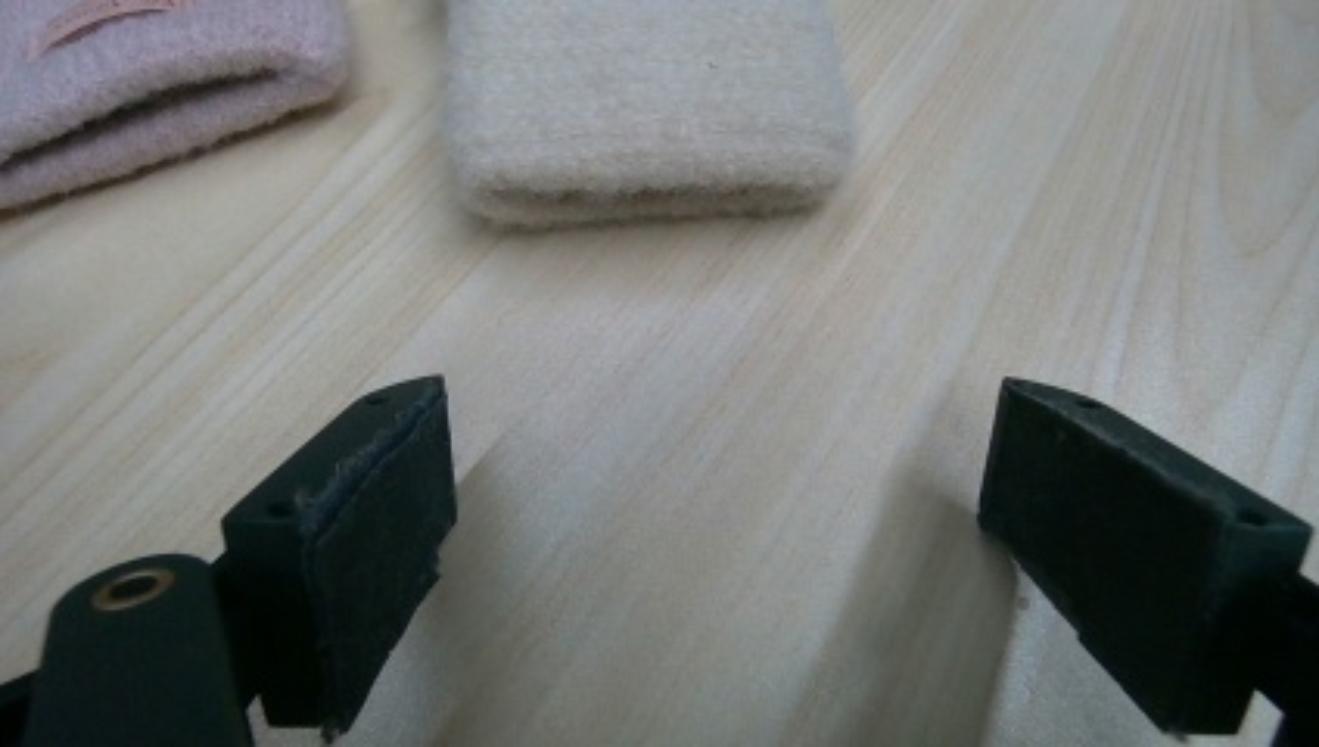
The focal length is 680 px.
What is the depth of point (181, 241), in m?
0.128
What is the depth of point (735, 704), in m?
0.092
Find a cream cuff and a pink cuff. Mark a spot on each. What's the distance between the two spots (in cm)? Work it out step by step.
Cream cuff: pixel (654, 107), depth: about 11.6 cm
Pink cuff: pixel (153, 79), depth: about 12.3 cm
Difference in the image plane: about 9.2 cm
Depth difference = 12.3 - 11.6 = 0.7 cm
Distance = sqrt(difference in the image plane^2 + depth difference^2) = sqrt(9.2^2 + 0.7^2) = 9.2 cm
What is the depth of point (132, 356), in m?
0.116
